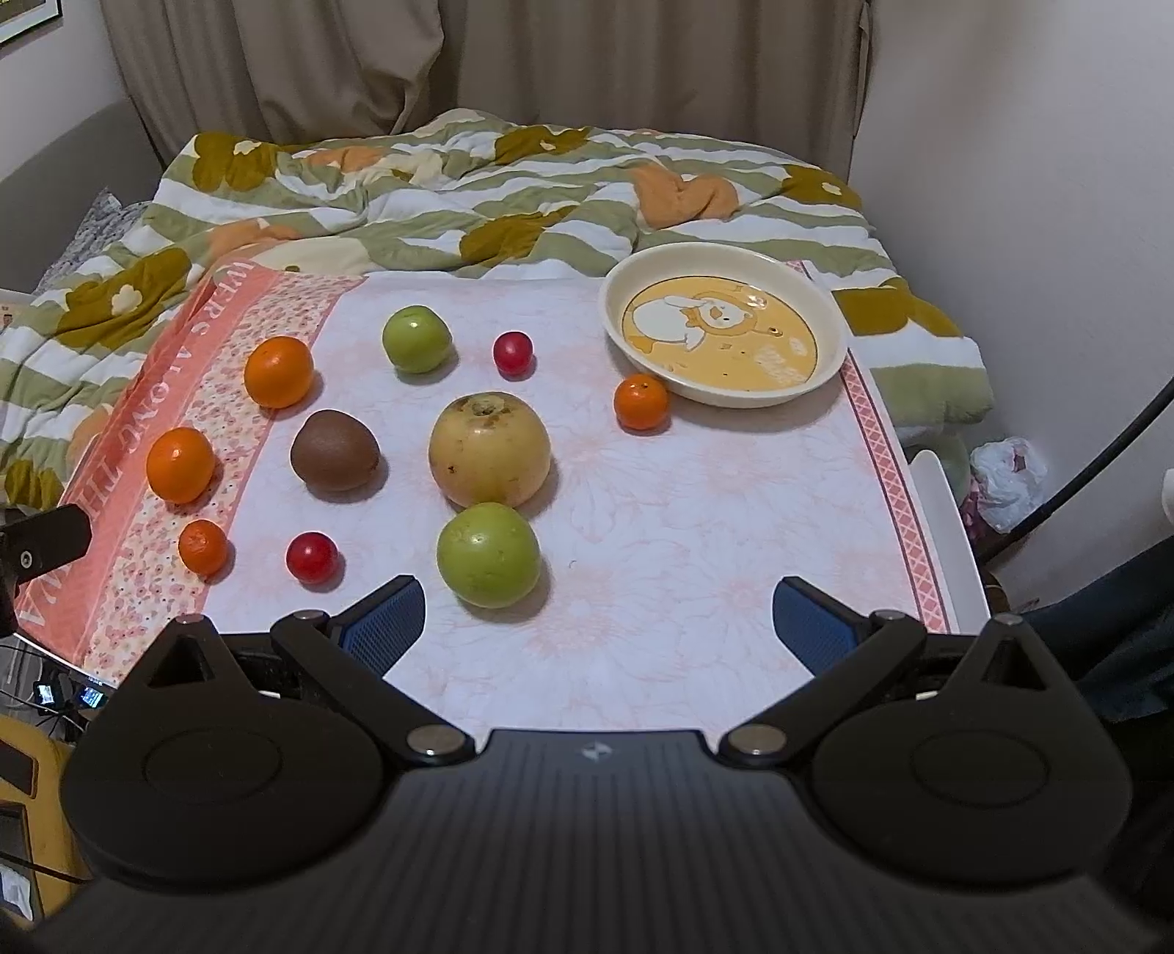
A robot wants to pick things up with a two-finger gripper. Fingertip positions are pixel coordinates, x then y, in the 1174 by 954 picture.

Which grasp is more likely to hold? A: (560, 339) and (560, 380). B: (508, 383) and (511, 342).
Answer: B

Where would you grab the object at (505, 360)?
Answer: [[481, 365], [547, 357]]

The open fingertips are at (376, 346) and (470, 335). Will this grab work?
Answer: Yes

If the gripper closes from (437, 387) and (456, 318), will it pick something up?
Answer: No

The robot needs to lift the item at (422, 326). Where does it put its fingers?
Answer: [[375, 373], [463, 330]]

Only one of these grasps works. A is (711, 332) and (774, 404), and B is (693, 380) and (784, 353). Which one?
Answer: A

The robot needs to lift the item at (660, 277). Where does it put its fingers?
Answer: [[590, 318], [685, 321]]

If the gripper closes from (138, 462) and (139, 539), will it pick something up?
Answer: No

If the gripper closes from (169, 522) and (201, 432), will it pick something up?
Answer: Yes

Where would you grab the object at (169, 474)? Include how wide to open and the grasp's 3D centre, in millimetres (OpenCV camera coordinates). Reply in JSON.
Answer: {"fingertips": [[147, 493], [230, 453]], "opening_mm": 84, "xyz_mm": [-305, 17, 328]}

